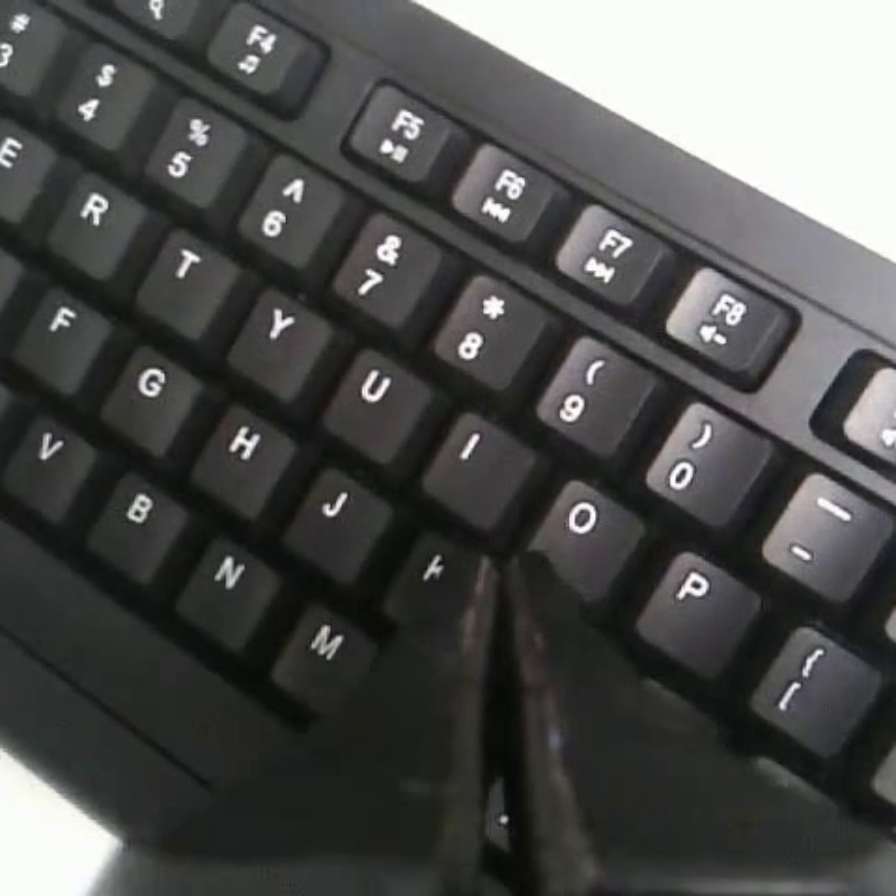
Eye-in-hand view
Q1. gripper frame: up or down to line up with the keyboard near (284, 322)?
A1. up

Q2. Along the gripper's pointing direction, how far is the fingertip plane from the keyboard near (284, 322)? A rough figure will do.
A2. roughly 4 cm

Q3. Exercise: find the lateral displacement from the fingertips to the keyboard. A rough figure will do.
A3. left: 3 cm

